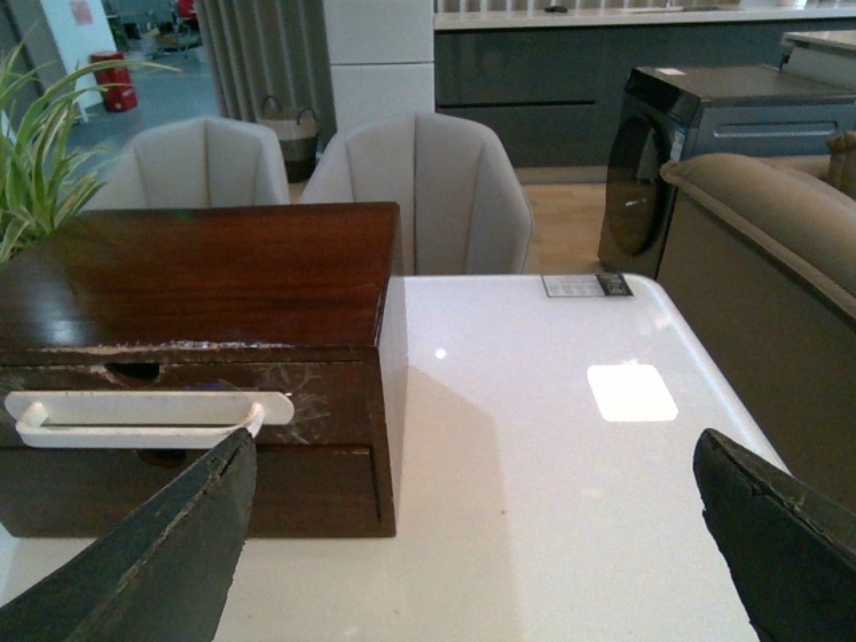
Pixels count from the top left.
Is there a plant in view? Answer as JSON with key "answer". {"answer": "yes"}
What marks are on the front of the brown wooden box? Pale scratches and scuffs
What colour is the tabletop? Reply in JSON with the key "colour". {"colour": "white"}
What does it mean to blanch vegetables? Boil briefly, then chill in iced water
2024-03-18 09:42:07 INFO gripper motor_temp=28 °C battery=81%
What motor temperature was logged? 28 °C
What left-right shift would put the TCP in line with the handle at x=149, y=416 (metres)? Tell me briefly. For the handle at x=149, y=416: 0.21 metres left.
